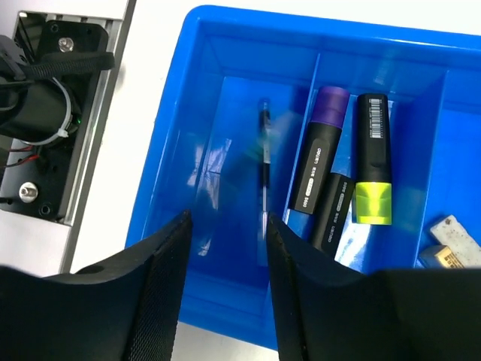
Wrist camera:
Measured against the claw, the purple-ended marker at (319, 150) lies right.
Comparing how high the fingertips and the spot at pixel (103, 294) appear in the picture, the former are higher.
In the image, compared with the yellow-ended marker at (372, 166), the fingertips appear lower.
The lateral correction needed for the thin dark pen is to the right.
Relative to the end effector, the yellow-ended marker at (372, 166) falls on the right.
